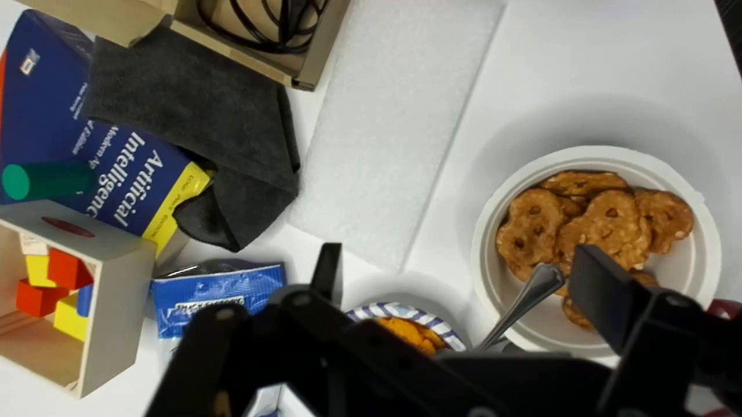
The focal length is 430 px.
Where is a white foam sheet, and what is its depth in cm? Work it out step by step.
Position in the image: (400, 116)
Opposite edges: (326, 91), (451, 140)
Size in the image = √((451 - 326)² + (140 - 91)²) = 134 px
Physical size ≈ 11.5 cm
Depth = focal length · physical size / size in the image = 430 · 11.5 / 134 = 36.9 cm
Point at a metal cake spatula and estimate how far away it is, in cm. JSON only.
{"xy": [524, 301], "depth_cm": 28.9}
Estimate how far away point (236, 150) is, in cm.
35.5
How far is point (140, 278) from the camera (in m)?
0.391
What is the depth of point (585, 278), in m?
0.148
